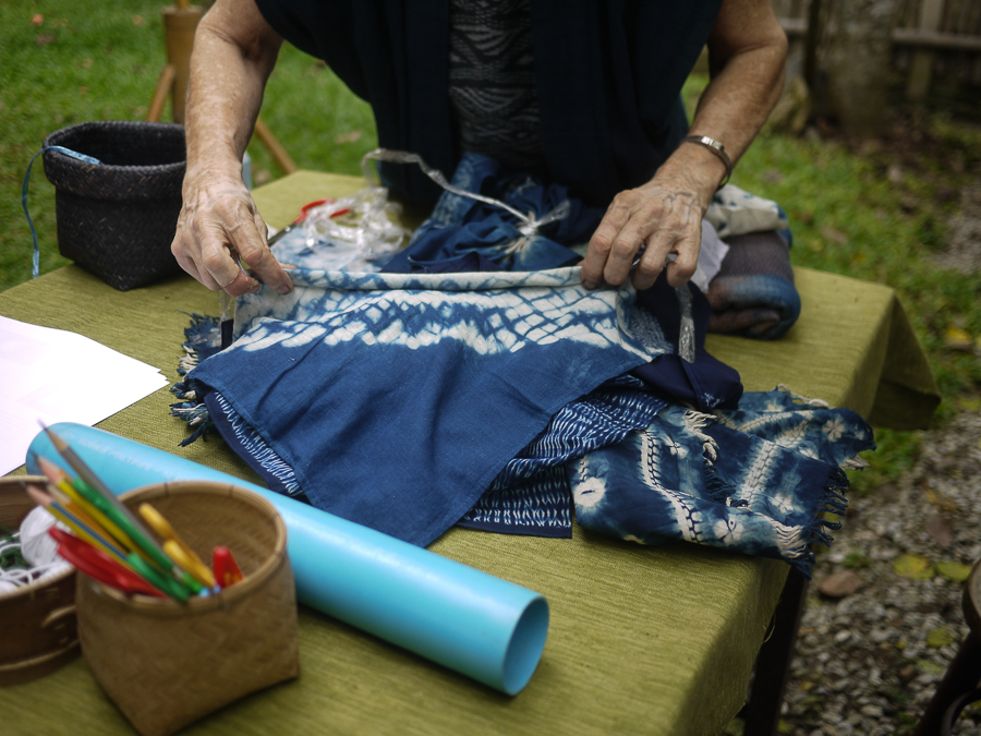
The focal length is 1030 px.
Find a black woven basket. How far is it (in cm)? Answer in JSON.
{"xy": [118, 197], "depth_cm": 115.2}
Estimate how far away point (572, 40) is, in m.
1.13
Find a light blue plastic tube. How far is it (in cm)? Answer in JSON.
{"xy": [359, 571], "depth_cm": 73.2}
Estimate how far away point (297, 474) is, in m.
0.85
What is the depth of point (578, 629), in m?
0.78
